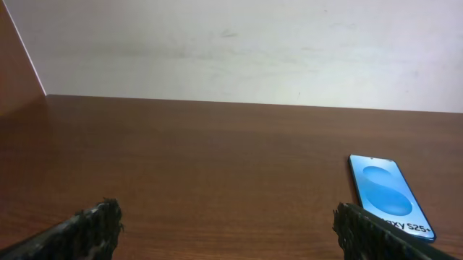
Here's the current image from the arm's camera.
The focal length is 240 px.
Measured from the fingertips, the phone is 12.8 inches away.
